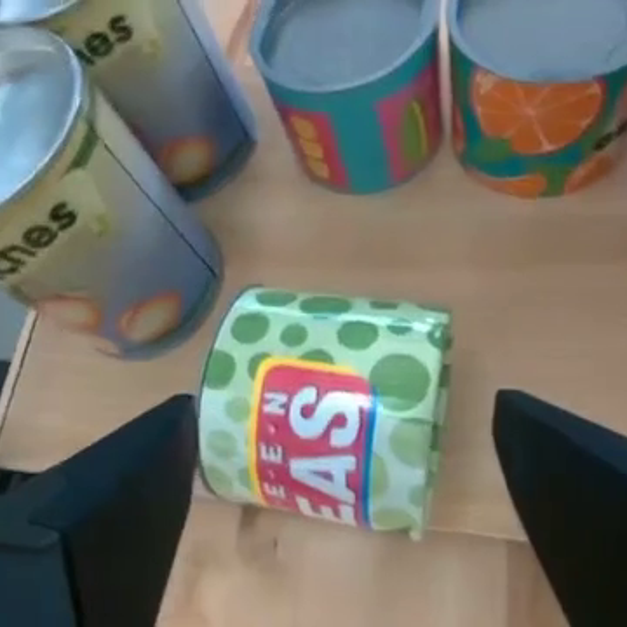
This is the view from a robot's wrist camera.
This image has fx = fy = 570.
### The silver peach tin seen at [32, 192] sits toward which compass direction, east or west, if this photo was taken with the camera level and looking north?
West

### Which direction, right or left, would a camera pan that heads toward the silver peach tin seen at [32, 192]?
Left

